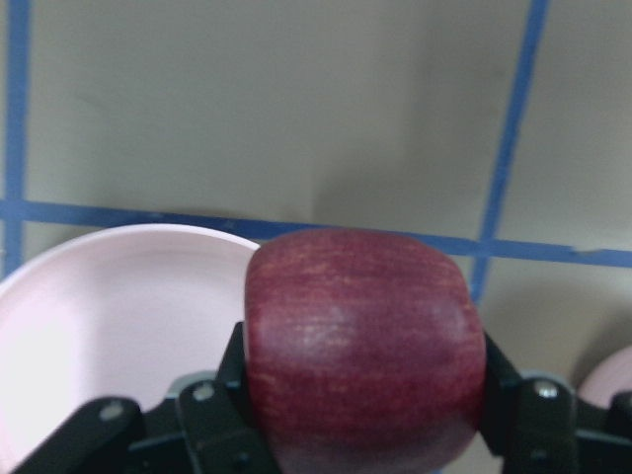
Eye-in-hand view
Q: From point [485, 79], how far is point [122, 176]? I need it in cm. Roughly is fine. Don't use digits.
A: Nineteen centimetres
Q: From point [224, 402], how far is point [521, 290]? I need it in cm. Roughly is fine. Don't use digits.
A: Twenty-one centimetres
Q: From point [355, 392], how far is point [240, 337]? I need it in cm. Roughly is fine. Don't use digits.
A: Four centimetres
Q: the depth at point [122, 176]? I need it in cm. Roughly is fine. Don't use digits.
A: Twenty-two centimetres
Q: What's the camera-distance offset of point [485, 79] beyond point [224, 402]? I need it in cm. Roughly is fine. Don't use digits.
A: Thirteen centimetres
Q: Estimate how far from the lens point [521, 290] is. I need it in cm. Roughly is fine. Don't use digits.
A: Twenty-six centimetres
